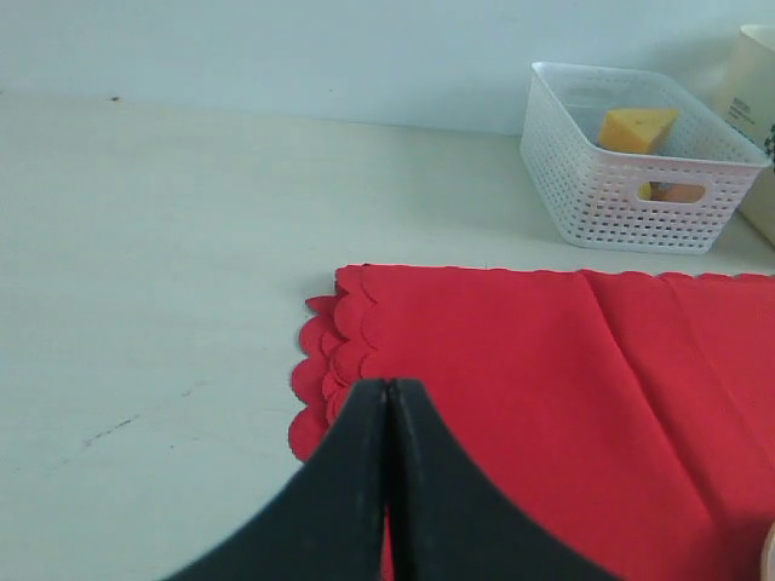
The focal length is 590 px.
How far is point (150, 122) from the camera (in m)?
0.608
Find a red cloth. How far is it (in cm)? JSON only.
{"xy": [609, 398], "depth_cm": 35.1}
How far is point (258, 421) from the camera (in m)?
0.324
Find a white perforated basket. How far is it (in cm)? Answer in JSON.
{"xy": [587, 184], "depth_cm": 46.4}
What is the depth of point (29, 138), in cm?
55.6
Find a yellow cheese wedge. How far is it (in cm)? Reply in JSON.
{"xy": [631, 130], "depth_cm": 51.2}
